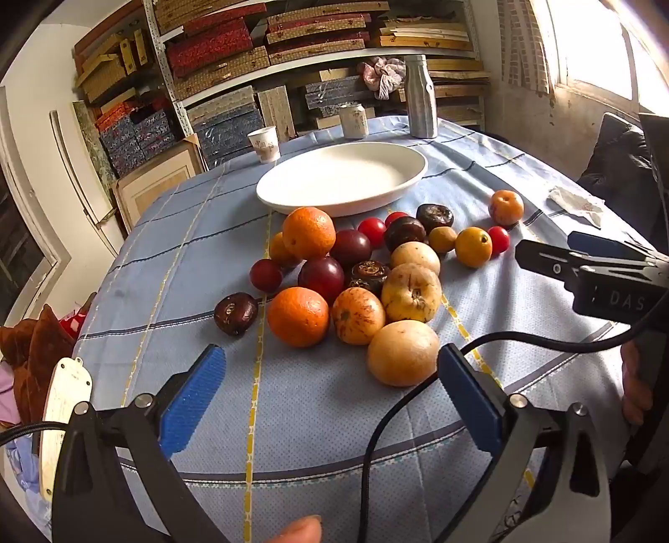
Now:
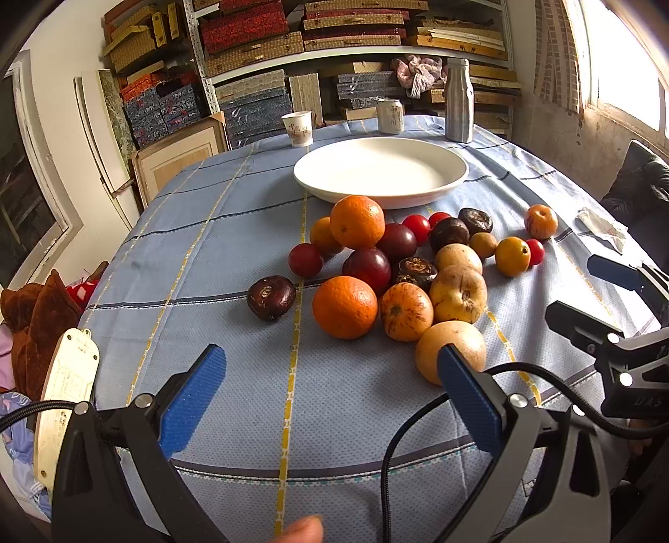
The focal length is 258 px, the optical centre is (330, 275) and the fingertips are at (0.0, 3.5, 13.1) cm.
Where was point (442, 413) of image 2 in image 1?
[396, 414]
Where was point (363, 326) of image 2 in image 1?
[315, 333]
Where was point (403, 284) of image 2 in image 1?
[351, 289]
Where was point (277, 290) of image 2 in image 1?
[239, 307]
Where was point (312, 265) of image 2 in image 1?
[271, 280]
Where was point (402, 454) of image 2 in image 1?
[355, 456]
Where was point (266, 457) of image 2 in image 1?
[234, 462]
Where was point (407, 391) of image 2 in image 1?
[362, 393]
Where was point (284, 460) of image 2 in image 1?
[249, 464]
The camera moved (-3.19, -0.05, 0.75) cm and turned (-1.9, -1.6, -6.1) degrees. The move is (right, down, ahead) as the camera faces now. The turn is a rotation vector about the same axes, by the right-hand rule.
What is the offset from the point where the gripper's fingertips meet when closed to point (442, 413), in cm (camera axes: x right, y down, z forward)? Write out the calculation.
In image 1: (396, 414)
Lens distortion: too large to triangulate
Depth ≈ 12.5 cm
Right of the camera ≈ 6.5 cm
Down from the camera ≈ 8.1 cm
Offset = (right, down, depth) - fingertips = (6.5, 8.1, 12.5) - (0.0, 3.5, 13.1) = (6.5, 4.6, -0.6) cm
Between the fingers? no
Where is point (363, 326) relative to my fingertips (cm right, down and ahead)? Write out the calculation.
In image 1: (315, 333)
Lens distortion: small
With the camera's turn undone = (315, 333) rotated by (1.9, 1.6, 6.1) degrees = (317, 322)
Shift in x = 317 - 363 = -46 px
Pixels from centre = 317 - 330 = -13 px
Depth = (focal length · move right - pixels from centre · move ahead) / shift = (258 · (-3.19) - (-13) · 0.75) / (-46) = (-823.02 - (-9.75)) / (-46) = -813.27 / (-46) = 17.7 cm
Right of the camera = (x - centre x) · depth / focal length = (363 - 330) · 17.7 / 258 = 2.3 cm
Down from the camera = (y - centre y) · depth / focal length = (326 - 275) · 17.7 / 258 = 3.5 cm
Offset = (right, down, depth) - fingertips = (2.3, 3.5, 17.7) - (0.0, 3.5, 13.1) = (2.3, 0.0, 4.6) cm
Between the fingers? no
